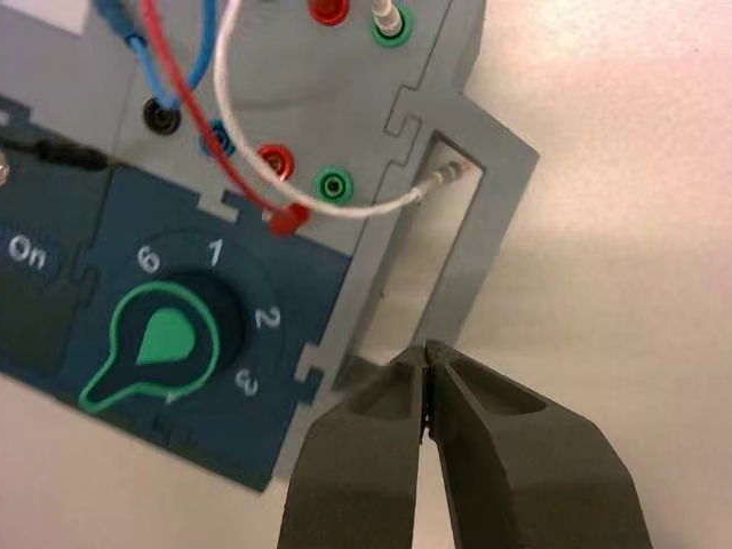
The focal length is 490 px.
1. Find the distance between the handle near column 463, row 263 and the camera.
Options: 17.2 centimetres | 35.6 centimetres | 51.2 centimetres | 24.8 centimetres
17.2 centimetres
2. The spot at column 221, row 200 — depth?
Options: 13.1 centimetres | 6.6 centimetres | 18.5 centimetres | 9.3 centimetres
18.5 centimetres
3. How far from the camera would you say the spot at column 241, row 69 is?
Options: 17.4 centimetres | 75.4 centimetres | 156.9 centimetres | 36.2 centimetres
17.4 centimetres
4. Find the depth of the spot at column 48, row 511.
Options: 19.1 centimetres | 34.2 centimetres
34.2 centimetres
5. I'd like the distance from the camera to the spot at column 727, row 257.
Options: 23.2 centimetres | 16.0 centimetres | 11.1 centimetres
23.2 centimetres
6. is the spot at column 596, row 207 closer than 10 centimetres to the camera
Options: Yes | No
No
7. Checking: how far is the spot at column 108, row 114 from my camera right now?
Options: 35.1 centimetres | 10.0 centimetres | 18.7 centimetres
18.7 centimetres
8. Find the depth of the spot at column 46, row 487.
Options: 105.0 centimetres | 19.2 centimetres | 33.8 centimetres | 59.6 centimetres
33.8 centimetres
